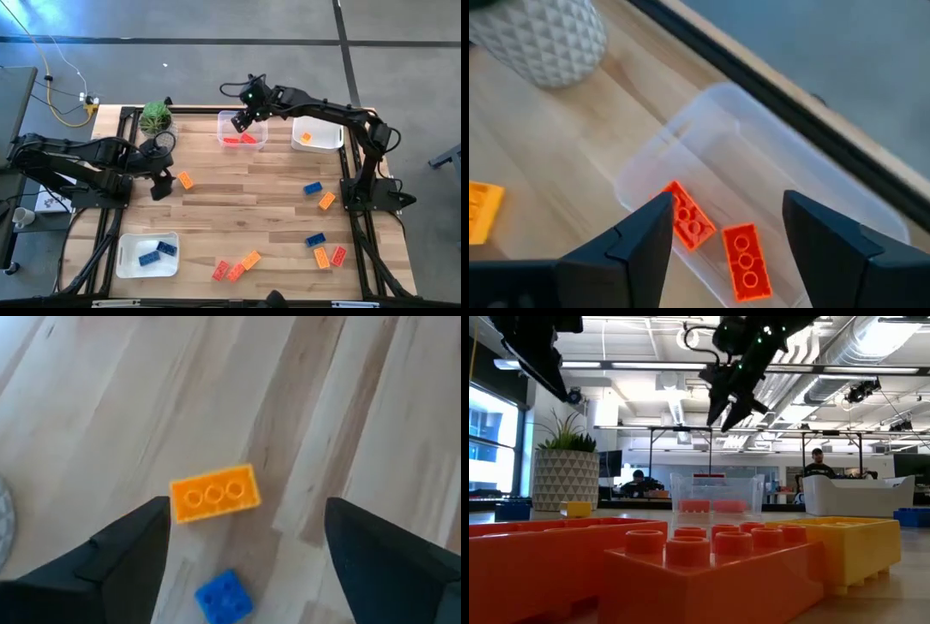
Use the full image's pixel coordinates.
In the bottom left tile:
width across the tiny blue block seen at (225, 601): 1.3 in
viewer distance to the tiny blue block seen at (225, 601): 9.7 in
